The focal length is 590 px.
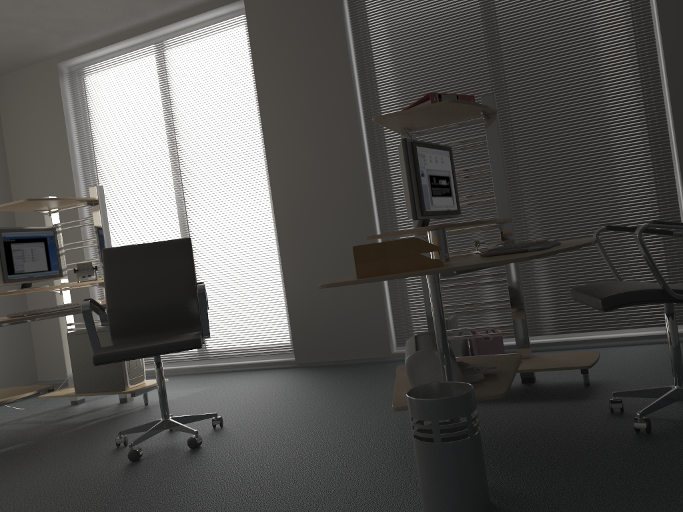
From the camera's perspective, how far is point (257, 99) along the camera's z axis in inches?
191

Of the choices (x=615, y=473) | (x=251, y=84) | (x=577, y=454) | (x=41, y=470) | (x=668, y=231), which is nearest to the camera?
(x=615, y=473)

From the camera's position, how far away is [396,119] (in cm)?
296

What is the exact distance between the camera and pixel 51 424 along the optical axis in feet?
12.6

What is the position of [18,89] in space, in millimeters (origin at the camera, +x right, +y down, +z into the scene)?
(-3065, -1585, 5610)

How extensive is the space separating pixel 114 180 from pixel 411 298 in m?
2.93

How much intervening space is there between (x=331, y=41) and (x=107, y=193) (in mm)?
2479

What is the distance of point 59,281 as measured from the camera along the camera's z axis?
4.40 meters

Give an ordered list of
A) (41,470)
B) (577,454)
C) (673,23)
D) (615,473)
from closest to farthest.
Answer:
(615,473)
(577,454)
(41,470)
(673,23)

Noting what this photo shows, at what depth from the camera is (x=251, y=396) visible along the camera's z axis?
151 inches

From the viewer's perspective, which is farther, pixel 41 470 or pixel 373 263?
pixel 41 470

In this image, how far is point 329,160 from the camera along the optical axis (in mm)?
4457

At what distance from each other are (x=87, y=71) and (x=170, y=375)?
9.33 ft

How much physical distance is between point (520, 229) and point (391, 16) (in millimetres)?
1799

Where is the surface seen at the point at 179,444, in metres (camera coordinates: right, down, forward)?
(-0.81, 0.94, 2.96)

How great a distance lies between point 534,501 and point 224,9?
4.33 meters

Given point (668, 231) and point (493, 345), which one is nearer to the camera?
point (668, 231)

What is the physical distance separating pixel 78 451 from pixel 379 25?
3407mm

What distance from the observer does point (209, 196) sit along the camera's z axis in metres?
5.09

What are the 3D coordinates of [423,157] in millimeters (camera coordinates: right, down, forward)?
(384, -463, 2782)

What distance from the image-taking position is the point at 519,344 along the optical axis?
3.18m

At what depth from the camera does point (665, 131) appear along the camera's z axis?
3676 mm

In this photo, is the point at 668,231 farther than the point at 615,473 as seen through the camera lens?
Yes
